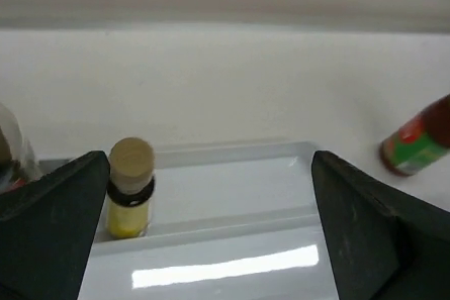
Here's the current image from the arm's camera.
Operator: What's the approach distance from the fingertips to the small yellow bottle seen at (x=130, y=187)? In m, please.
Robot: 0.046 metres.
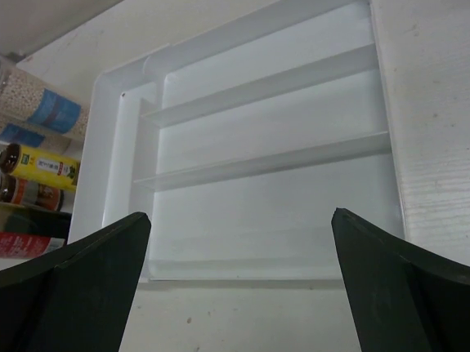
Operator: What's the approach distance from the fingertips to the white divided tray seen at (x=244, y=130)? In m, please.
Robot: 0.171 metres.
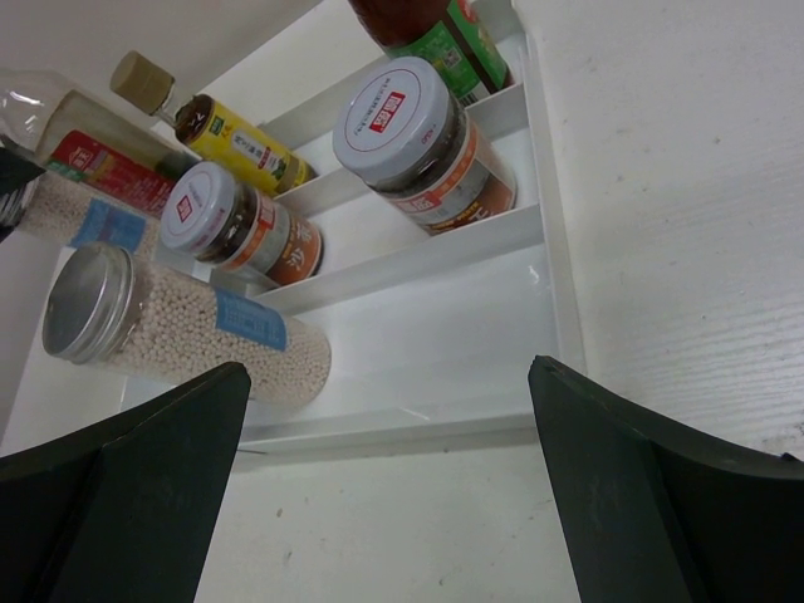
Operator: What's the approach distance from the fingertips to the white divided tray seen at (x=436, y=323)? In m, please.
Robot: 0.099 metres.
